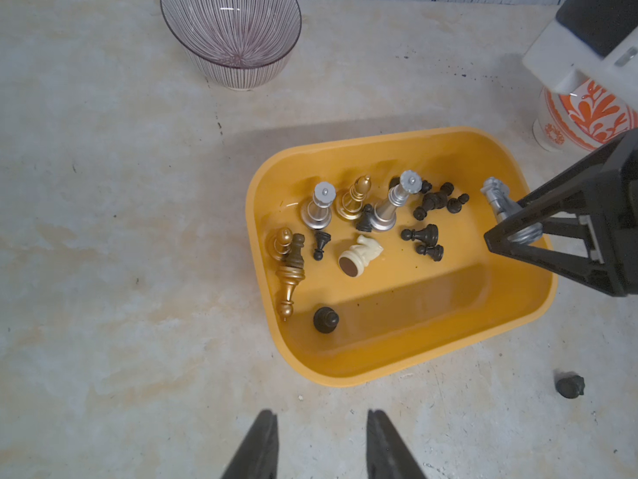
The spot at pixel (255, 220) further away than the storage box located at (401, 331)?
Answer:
Nope.
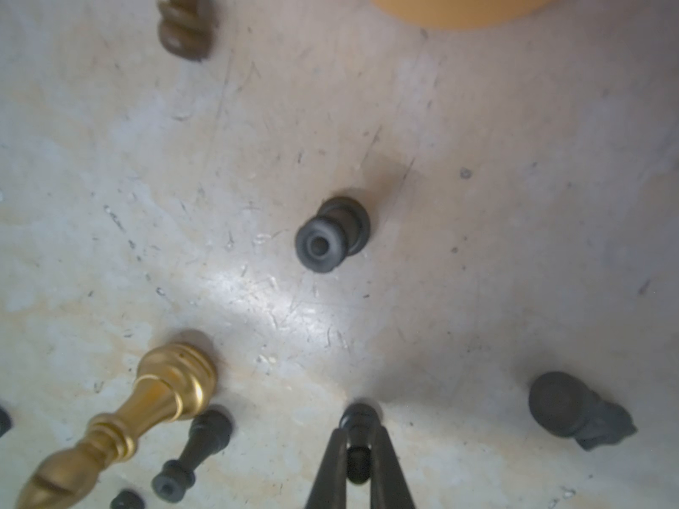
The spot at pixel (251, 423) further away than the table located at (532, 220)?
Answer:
Yep.
